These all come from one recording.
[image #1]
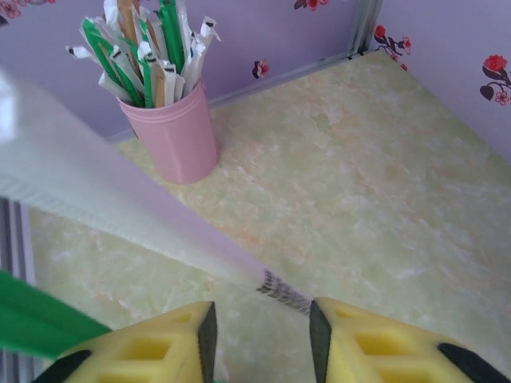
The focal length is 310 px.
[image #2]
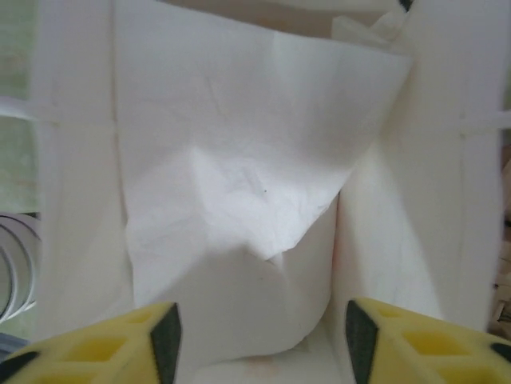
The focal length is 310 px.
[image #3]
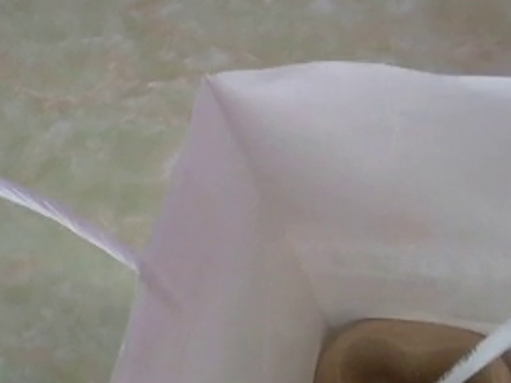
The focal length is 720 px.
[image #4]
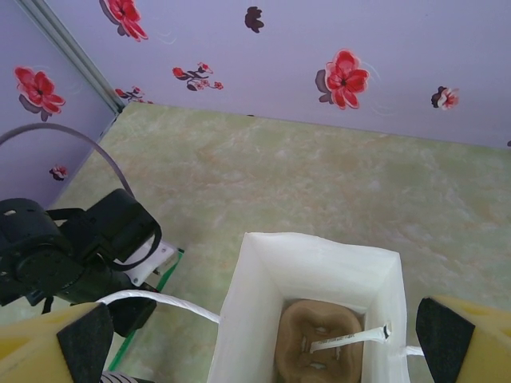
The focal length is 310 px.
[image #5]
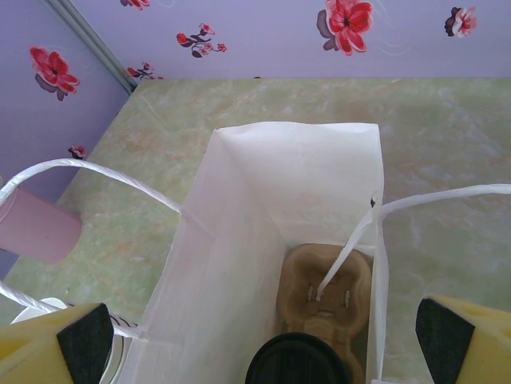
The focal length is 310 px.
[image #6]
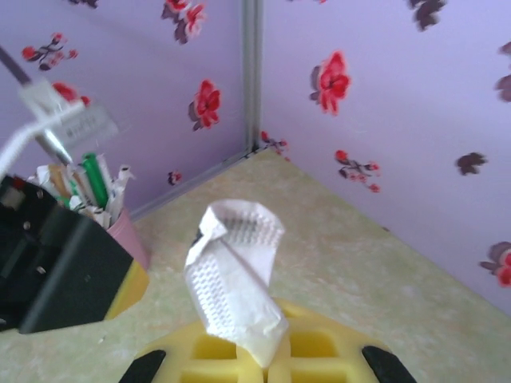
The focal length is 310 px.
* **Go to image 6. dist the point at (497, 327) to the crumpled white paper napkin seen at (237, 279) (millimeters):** 623
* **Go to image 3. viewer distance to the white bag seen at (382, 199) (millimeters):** 279
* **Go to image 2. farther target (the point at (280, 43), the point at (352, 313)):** point at (280, 43)
